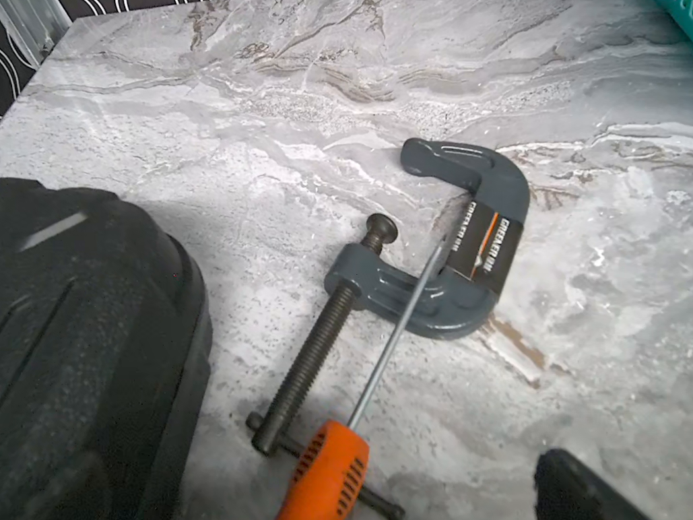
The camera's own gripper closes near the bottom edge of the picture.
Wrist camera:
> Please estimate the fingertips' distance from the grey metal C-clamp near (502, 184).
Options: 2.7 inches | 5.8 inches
5.8 inches
